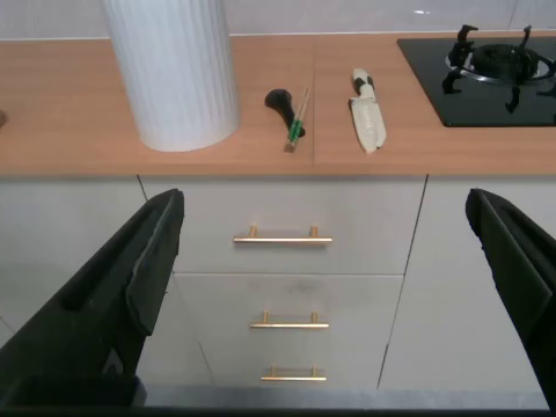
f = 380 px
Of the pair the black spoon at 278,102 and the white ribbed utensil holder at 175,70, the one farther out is the black spoon.
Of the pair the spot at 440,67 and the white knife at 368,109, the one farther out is the spot at 440,67.
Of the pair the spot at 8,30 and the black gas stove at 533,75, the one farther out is the spot at 8,30.
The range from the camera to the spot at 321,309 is 70.5 cm.
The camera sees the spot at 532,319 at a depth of 8.6 cm.
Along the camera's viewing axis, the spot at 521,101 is 56.8 cm out.
